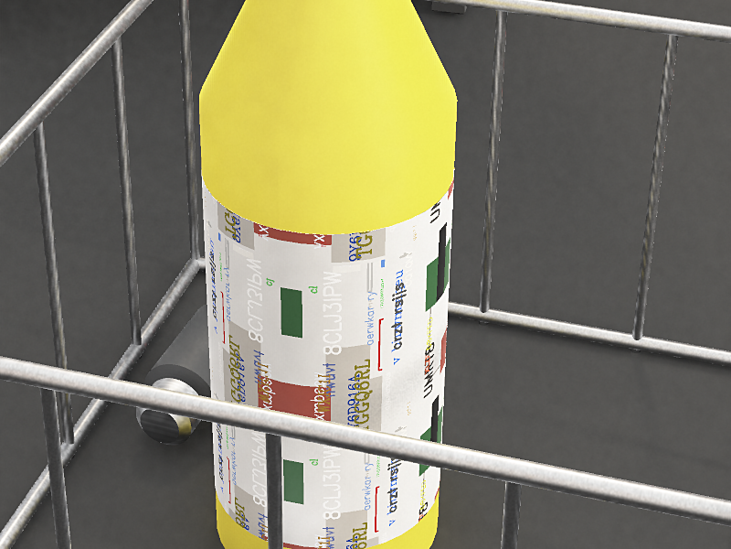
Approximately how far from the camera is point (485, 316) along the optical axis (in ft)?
1.93

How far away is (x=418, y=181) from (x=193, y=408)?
8.8cm

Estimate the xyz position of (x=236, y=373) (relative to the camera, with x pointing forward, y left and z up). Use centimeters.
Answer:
(45.9, 3.2, -2.5)

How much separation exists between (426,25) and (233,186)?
1.172 feet

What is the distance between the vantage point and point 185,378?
53.3 cm

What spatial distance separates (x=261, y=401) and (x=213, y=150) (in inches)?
2.65

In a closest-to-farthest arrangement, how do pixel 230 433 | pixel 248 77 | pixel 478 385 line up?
1. pixel 248 77
2. pixel 230 433
3. pixel 478 385

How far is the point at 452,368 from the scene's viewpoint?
571 millimetres

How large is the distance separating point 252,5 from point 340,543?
0.475ft

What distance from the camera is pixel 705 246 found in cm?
63.1

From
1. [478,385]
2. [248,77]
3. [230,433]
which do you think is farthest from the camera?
[478,385]

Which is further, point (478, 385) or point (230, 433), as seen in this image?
point (478, 385)

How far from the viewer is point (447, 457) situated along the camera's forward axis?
357 mm

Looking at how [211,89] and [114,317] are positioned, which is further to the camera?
[114,317]

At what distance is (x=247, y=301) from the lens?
17.42 inches

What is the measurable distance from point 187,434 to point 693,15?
1.161 ft

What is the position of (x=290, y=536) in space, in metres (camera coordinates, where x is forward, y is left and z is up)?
(0.478, 0.020, -0.068)

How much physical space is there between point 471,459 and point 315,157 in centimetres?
9.1

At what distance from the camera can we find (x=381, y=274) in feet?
1.42

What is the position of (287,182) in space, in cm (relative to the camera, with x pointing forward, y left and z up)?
(41.8, 1.8, 2.1)

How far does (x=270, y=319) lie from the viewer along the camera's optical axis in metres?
0.44

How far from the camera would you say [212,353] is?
46.9 cm
